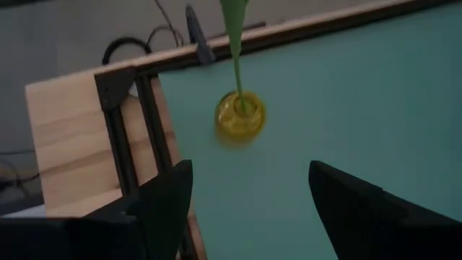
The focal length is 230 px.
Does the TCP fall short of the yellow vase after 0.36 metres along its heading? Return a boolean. false
